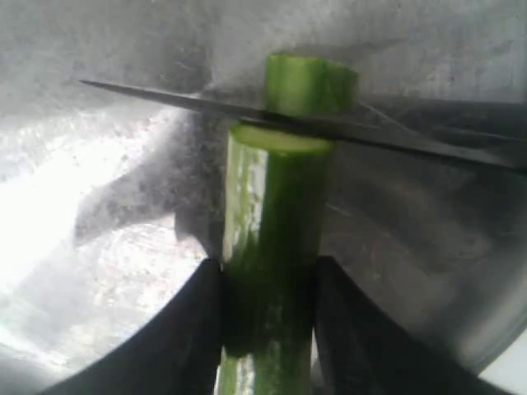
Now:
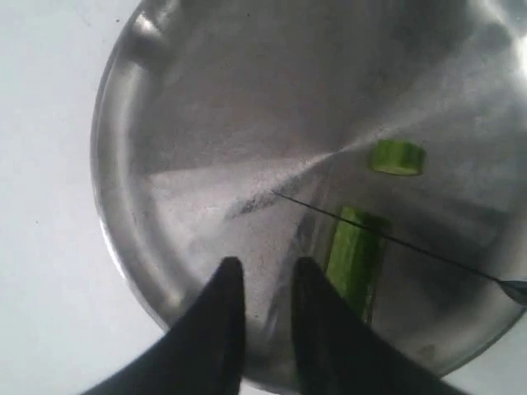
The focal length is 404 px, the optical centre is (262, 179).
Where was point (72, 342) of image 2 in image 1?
out of view
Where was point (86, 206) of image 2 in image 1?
out of view
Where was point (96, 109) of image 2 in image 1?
out of view
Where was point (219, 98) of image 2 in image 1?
out of view
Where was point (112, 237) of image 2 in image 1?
out of view
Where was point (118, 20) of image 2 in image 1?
out of view
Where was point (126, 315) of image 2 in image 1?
out of view
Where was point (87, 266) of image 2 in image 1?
out of view
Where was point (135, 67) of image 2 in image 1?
out of view
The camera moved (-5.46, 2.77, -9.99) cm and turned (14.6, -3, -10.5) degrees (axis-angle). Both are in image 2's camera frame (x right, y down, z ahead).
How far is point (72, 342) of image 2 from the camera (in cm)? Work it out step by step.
Match in image 1: out of view, so can't triangulate
Estimated depth ~ 22.5 cm
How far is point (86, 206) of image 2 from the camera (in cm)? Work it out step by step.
Match in image 1: out of view, so can't triangulate
Estimated depth ~ 22.9 cm
